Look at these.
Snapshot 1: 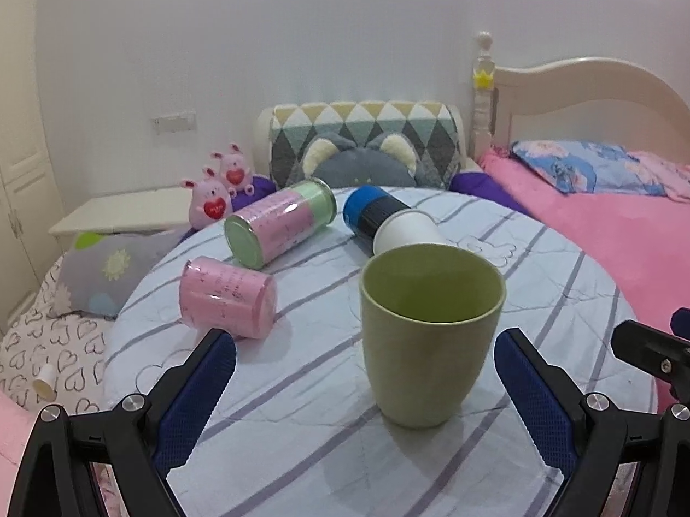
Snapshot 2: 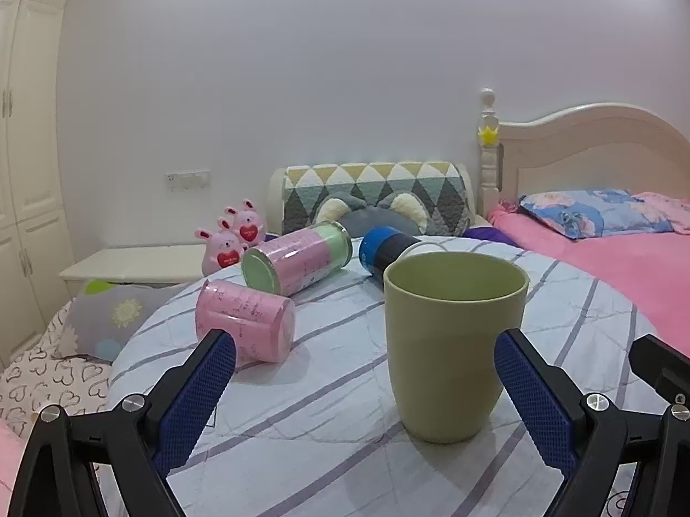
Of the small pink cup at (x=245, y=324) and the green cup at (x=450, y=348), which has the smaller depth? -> The green cup
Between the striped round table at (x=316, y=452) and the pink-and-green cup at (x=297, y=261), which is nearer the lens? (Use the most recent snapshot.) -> The striped round table
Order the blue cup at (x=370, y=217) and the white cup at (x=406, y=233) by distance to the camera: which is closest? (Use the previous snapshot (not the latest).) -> The white cup
